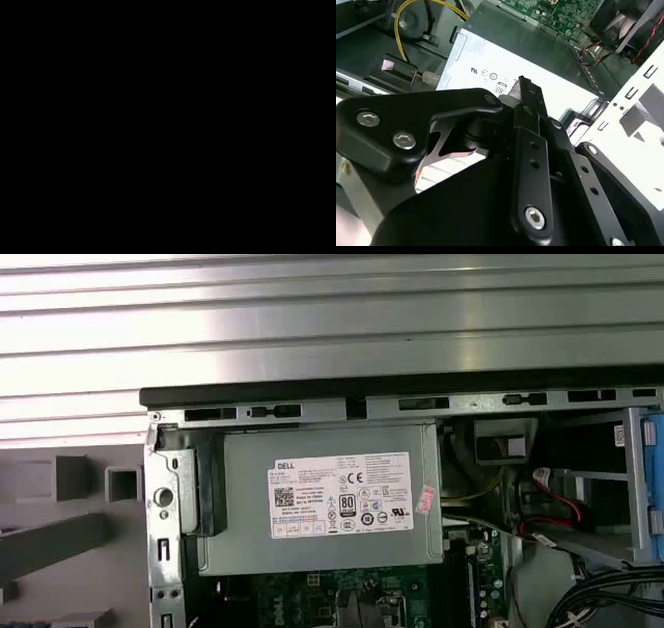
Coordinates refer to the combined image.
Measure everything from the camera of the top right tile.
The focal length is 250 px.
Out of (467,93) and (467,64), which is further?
(467,64)

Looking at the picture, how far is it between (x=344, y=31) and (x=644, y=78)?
0.287 m

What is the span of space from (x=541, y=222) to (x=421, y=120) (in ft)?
0.163

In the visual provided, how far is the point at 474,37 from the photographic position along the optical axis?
200mm

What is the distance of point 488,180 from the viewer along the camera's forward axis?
0.082m

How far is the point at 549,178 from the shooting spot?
0.270ft

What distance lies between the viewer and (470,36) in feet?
0.655

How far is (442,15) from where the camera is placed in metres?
0.336

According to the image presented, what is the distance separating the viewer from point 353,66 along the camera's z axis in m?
0.256

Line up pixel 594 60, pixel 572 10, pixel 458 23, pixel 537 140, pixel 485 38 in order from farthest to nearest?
pixel 458 23 > pixel 572 10 > pixel 594 60 > pixel 485 38 > pixel 537 140

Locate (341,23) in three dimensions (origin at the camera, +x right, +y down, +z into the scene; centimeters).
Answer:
(-15.5, -9.7, 24.5)

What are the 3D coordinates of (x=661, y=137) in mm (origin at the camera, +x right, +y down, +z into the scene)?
(277, 25, 426)

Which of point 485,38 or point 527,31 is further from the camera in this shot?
point 527,31

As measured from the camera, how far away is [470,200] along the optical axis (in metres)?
0.072

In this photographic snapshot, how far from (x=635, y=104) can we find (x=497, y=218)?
0.391 meters

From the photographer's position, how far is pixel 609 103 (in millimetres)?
214

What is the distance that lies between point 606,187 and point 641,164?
1.414 feet
